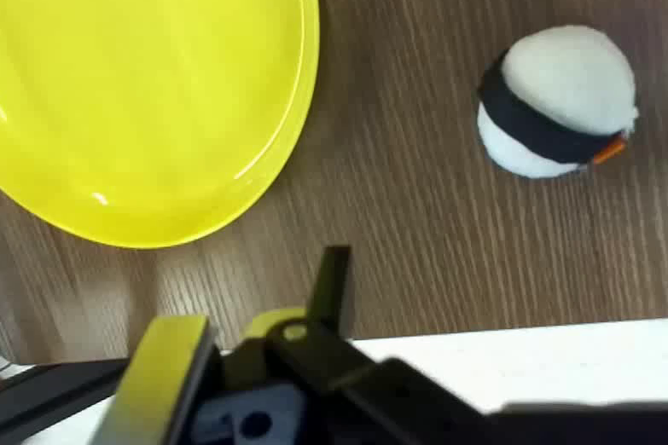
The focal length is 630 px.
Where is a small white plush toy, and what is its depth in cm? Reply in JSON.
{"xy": [558, 89], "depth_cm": 18.2}
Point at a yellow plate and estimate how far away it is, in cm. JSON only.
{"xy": [111, 3], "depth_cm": 25.5}
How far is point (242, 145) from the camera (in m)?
0.256
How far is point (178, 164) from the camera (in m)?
0.268
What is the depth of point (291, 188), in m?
0.257
